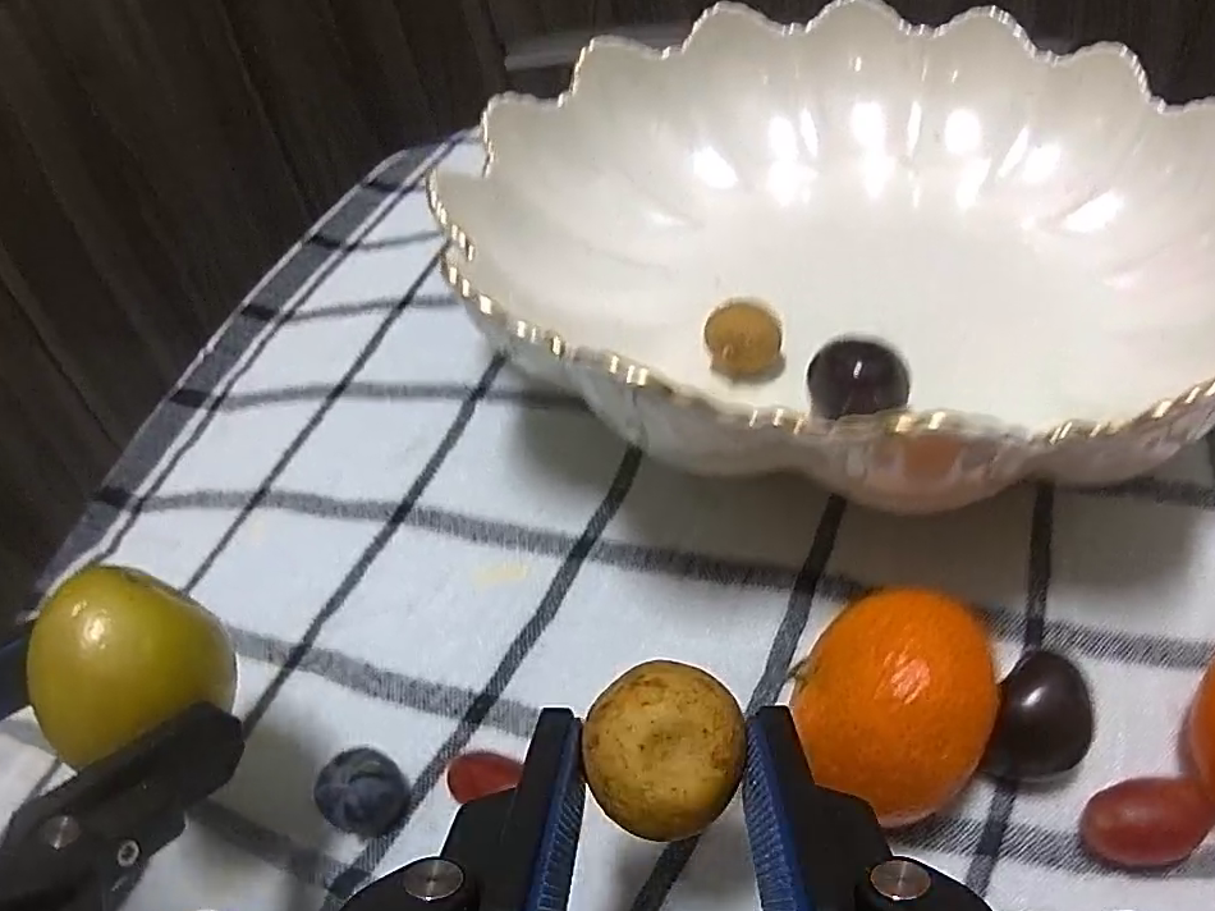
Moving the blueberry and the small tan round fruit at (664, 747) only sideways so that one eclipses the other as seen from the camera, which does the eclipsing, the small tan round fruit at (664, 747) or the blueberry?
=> the small tan round fruit
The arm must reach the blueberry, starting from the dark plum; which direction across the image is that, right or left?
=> left
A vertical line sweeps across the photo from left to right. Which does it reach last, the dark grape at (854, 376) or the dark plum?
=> the dark plum
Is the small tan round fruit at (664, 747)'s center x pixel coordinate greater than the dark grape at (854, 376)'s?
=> no
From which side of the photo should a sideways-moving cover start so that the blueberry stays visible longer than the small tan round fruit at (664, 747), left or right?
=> right
